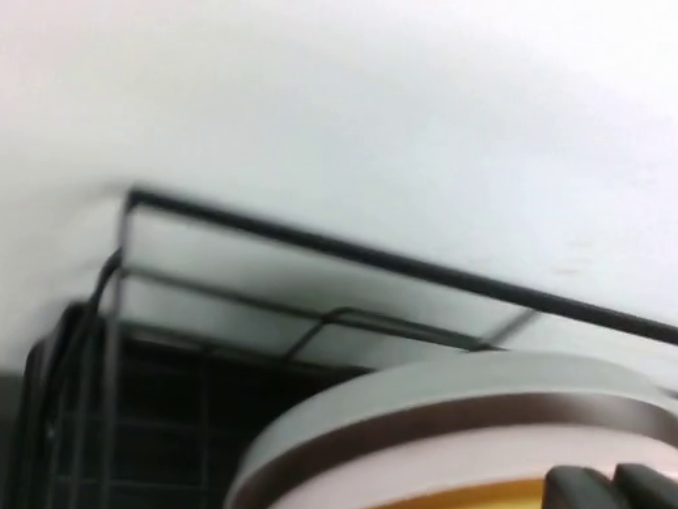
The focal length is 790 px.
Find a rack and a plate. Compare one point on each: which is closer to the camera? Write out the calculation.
Rack: pixel (139, 415), depth ≈ 40.1 cm
Plate: pixel (412, 402), depth ≈ 26.2 cm
Depths: 26.2 < 40.1
Closer to the camera: plate
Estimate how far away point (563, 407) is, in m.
0.257
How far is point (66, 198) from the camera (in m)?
0.335
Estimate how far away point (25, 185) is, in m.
0.329
